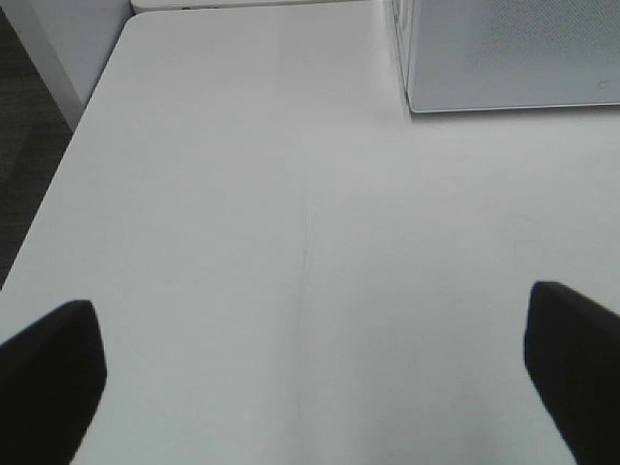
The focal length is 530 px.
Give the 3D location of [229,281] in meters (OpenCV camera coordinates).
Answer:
(-0.066, 0.040, 0.439)

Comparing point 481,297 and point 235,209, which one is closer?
point 481,297

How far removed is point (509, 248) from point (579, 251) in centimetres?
5.4

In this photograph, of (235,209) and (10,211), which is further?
(10,211)

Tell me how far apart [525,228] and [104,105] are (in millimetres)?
464

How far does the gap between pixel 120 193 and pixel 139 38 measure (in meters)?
0.28

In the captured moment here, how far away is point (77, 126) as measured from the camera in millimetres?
582

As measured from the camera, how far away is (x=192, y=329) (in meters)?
0.41

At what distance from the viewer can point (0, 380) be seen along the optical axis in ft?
0.29

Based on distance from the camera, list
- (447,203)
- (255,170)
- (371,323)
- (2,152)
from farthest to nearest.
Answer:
(2,152) > (255,170) > (447,203) > (371,323)

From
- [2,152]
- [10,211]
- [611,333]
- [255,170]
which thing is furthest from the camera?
[2,152]

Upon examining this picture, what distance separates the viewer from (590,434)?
101mm

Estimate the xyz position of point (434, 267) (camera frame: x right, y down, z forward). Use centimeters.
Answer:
(10.1, 2.8, 43.0)

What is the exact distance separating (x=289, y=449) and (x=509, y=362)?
0.530 ft

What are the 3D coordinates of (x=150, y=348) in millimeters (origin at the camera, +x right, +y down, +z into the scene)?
(-120, 87, 409)

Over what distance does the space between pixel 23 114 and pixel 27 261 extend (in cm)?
161.5

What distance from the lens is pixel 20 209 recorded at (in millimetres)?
1552

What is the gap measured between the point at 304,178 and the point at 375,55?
210 mm

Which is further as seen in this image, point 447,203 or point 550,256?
point 447,203

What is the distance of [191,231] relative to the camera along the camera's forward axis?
1.558 feet

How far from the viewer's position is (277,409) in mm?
372

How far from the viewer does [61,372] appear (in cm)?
10.5

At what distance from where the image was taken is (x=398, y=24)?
59.3cm
